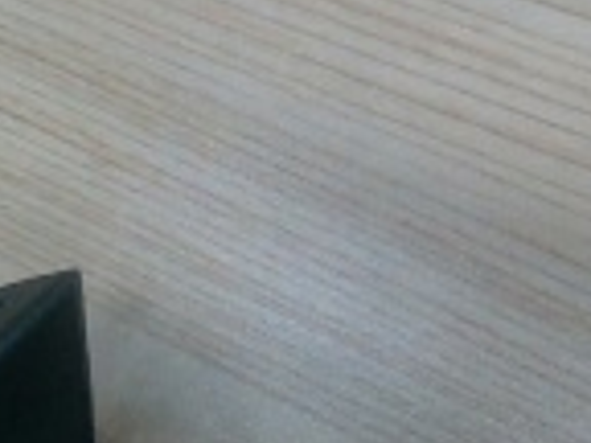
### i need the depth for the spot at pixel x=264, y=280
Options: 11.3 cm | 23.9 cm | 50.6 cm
11.3 cm

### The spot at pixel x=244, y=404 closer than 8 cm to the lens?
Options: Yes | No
No

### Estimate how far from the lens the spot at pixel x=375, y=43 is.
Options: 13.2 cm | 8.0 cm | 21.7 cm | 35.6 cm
13.2 cm

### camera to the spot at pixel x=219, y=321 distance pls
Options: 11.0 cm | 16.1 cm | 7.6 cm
11.0 cm

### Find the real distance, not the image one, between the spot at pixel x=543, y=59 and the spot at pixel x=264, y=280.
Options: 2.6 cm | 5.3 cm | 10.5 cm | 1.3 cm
5.3 cm

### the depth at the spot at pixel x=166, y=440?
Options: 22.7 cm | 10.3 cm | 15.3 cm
10.3 cm

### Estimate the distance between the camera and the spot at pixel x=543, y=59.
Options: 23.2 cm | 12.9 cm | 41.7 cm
12.9 cm

